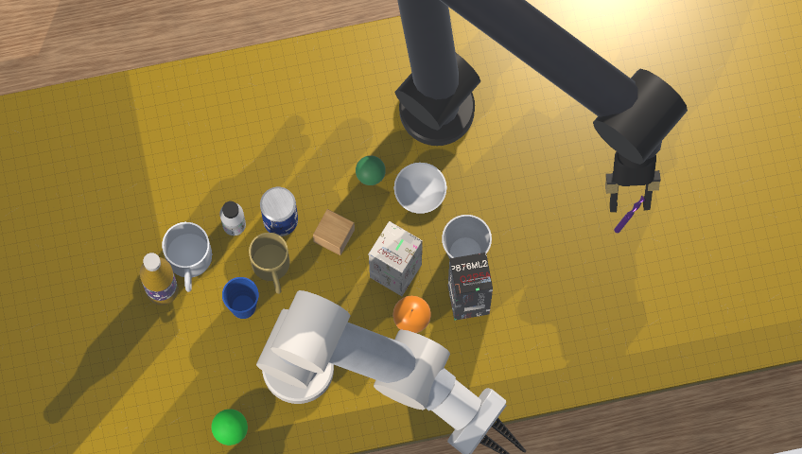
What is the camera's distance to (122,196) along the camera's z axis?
211.60 inches

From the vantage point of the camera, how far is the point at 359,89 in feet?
17.80

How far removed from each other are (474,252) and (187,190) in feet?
1.82

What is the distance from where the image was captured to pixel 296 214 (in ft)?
17.37

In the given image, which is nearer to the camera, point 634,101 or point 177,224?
point 634,101

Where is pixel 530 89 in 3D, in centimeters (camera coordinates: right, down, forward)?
(24.6, -26.2, 542.5)

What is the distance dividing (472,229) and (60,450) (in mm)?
867

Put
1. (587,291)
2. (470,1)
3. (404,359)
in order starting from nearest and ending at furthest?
(470,1) < (404,359) < (587,291)

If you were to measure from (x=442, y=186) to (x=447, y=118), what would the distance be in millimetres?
168

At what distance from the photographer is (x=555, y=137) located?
212.64 inches

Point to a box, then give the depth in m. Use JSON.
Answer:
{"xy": [470, 286], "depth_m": 5.106}

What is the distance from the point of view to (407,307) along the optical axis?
17.243 ft

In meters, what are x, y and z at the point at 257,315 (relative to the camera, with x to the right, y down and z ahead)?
(-0.268, 0.165, 5.318)

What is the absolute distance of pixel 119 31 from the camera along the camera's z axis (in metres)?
6.24

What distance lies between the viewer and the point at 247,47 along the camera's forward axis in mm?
5446

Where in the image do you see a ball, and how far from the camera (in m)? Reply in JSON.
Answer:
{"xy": [229, 427], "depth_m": 5.199}

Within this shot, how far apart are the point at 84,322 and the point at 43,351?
0.09m

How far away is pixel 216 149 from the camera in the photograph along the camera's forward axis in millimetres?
5396

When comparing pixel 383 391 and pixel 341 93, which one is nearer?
pixel 383 391
